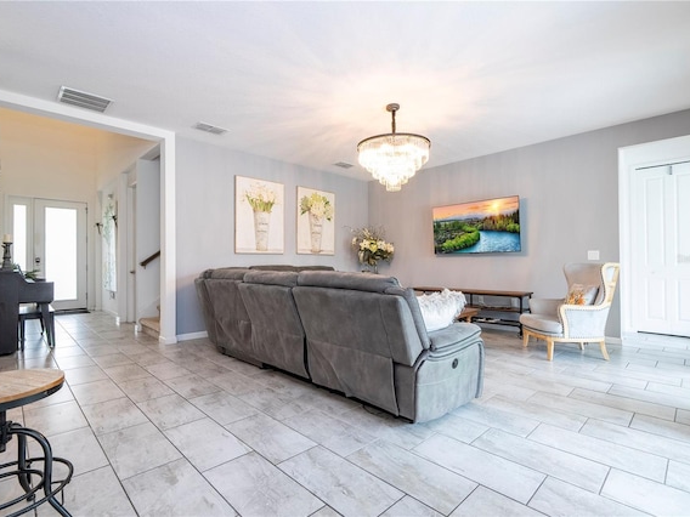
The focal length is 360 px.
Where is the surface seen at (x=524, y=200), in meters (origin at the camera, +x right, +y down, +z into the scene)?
(2.65, -0.86, 5.41)

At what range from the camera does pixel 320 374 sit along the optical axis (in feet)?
9.33

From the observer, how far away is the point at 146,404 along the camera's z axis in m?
2.61

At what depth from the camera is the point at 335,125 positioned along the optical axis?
4365mm

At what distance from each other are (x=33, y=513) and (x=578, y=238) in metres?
5.82

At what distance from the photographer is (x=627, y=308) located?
5.21 m

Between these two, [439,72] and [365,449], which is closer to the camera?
[365,449]

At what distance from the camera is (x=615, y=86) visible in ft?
11.8

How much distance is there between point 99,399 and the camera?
8.82 feet

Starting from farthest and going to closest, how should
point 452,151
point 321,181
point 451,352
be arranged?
point 321,181 > point 452,151 > point 451,352

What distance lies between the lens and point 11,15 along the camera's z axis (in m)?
2.34

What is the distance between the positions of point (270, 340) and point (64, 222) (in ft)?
22.1

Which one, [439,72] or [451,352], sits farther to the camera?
[439,72]

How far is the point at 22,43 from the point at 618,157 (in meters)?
6.24

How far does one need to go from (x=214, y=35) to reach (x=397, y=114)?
2.14 m

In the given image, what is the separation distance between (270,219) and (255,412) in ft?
12.1

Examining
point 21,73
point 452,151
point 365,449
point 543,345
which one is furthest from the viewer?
point 452,151

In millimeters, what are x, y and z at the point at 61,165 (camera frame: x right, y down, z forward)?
(-5911, -1935, 7177)

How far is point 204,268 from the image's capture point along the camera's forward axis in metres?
4.98

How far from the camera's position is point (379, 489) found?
1.69 m

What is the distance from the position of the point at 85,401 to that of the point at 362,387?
2129mm

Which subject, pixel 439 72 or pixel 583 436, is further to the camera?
pixel 439 72

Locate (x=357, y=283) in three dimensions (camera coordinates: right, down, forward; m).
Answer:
(0.08, 0.16, 2.37)
